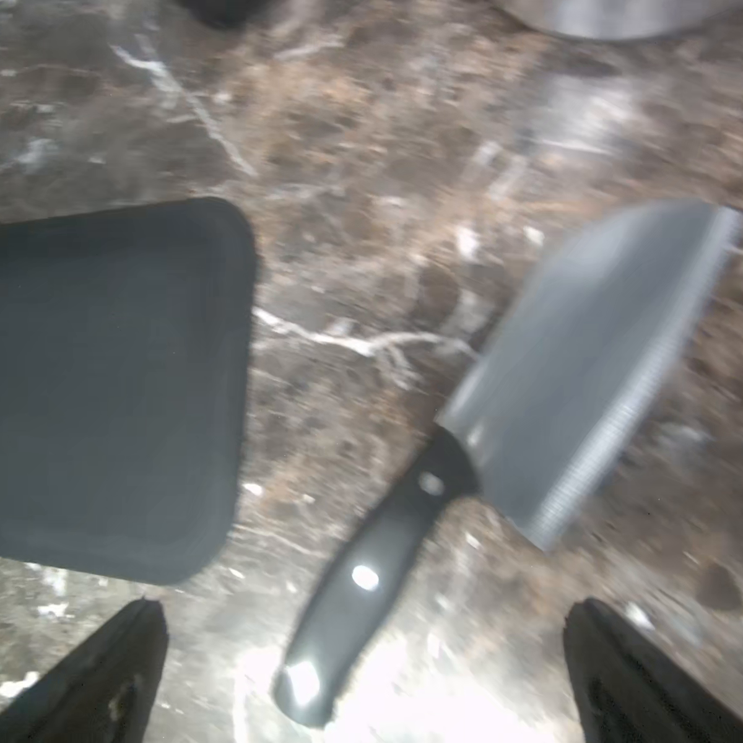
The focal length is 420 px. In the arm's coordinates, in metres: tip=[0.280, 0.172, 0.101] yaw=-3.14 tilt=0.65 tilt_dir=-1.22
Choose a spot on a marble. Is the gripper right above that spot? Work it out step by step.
Marble: pixel (416, 137)
Spot straight below the gripper: (410, 537)
Offset right in the image ~ 0.003 m
Offset up in the image ~ 0.180 m
Image right, in the arm's axes = (cos(yaw), sin(yaw)) = (cos(-3.14), sin(-3.14)) = (-1.000, -0.002)
Image up, in the arm's axes = (-sin(yaw), cos(yaw)) = (0.002, -1.000)
Move = offset right * image right + offset up * image up = 0.003 * (-1.000, -0.002) + 0.180 * (0.002, -1.000) = (-0.003, -0.180) m
New position = tip + move = (0.280, 0.172) + (-0.003, -0.180) = (0.277, -0.008) m
Distance to move = sqrt((-0.003)**2 + (-0.180)**2) = 0.180 m
Lined up (within 0.02 m)? 0.180 >= 0.02, so no
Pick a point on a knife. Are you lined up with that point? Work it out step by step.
Knife: pixel (544, 411)
Spot straight below the gripper: (410, 537)
Offset right in the image ~ 0.057 m
Offset up in the image ~ 0.049 m
Image right, in the arm's axes = (cos(yaw), sin(yaw)) = (cos(-3.14), sin(-3.14)) = (-1.000, -0.002)
Image up, in the arm's axes = (-sin(yaw), cos(yaw)) = (0.002, -1.000)
Move = offset right * image right + offset up * image up = 0.057 * (-1.000, -0.002) + 0.049 * (0.002, -1.000) = (-0.057, -0.049) m
New position = tip + move = (0.280, 0.172) + (-0.057, -0.049) = (0.223, 0.123) m
Distance to move = sqrt((-0.057)**2 + (-0.049)**2) = 0.075 m
Lined up (within 0.02 m)? 0.075 >= 0.02, so no
